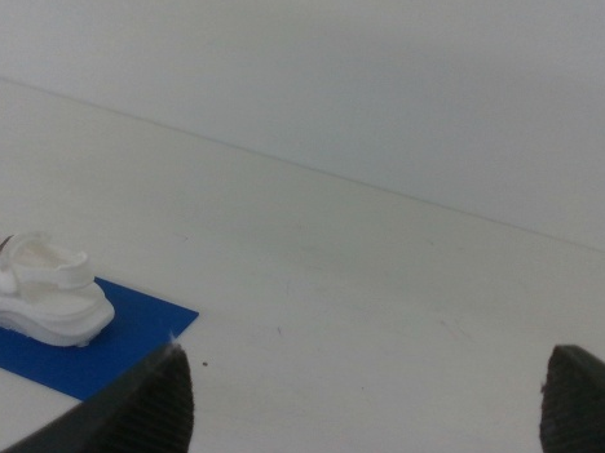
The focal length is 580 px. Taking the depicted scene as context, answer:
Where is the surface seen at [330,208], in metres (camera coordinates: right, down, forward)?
(0.029, -0.019, 0.598)

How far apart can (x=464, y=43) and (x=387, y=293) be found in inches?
10.63

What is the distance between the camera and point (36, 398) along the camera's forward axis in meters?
0.327

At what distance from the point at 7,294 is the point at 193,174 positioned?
0.282m

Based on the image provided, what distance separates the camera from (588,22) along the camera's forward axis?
20.88 inches

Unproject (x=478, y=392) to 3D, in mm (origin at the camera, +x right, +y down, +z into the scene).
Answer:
(118, 112, 386)

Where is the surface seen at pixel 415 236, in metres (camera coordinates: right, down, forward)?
(0.112, 0.010, 0.574)

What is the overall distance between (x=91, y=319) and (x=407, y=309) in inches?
9.21

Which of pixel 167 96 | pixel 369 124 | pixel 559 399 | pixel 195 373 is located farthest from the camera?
pixel 167 96

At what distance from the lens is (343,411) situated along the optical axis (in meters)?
0.353

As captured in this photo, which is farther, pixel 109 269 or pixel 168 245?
pixel 168 245

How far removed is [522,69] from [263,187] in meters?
0.285

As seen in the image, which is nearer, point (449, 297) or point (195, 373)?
point (195, 373)

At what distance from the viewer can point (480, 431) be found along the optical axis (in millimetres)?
356

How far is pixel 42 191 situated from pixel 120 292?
0.166 meters

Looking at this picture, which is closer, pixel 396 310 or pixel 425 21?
pixel 396 310

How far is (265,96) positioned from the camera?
2.164ft

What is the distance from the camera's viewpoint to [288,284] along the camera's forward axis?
464mm

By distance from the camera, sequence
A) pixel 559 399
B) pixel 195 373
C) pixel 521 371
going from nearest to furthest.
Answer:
pixel 559 399 → pixel 195 373 → pixel 521 371

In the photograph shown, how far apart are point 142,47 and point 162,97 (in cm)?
5.9

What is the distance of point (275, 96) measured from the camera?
65.6 cm

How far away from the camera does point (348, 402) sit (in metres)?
0.360

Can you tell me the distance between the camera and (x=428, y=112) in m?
0.610
